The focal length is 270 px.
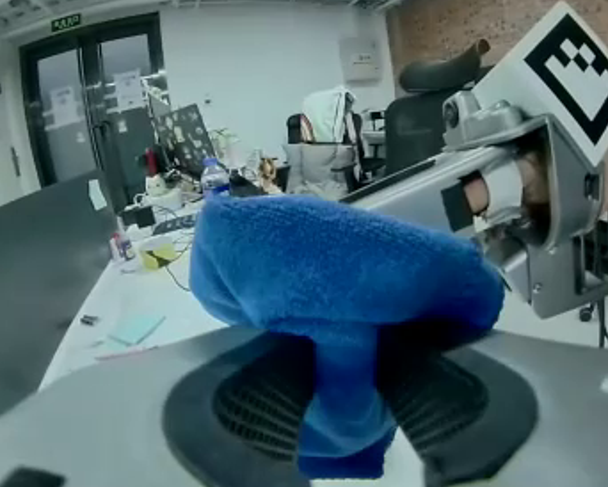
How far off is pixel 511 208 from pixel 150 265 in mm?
734

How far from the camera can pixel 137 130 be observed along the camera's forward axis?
2.890m

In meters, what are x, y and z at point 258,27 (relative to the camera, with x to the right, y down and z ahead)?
(-0.660, -2.695, 2.725)

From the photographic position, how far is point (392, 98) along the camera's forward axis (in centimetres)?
356.7

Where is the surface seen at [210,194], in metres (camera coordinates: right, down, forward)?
(-0.217, -0.107, 0.605)

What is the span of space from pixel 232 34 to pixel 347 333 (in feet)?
12.421

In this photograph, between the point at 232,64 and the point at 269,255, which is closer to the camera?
the point at 269,255

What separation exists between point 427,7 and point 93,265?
3.930 metres

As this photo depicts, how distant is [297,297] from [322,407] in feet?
0.198

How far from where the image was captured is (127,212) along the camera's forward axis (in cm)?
89.6

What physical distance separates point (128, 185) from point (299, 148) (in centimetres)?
245.0

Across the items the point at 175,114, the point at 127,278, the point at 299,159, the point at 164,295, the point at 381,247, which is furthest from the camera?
the point at 299,159

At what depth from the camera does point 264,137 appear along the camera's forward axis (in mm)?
3307

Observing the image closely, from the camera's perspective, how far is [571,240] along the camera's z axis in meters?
0.104

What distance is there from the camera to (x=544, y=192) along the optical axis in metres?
0.101

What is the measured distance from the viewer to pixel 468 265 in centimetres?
7.1

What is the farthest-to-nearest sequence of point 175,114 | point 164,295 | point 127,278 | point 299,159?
1. point 299,159
2. point 175,114
3. point 127,278
4. point 164,295

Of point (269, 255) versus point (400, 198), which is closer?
point (269, 255)

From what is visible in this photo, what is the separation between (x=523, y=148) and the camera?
0.096 meters

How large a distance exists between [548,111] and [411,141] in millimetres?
861

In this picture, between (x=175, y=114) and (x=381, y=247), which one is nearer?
(x=381, y=247)

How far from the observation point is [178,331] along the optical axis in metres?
0.432

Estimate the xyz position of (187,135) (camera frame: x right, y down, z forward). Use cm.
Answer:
(-48.7, -42.0, 100.8)
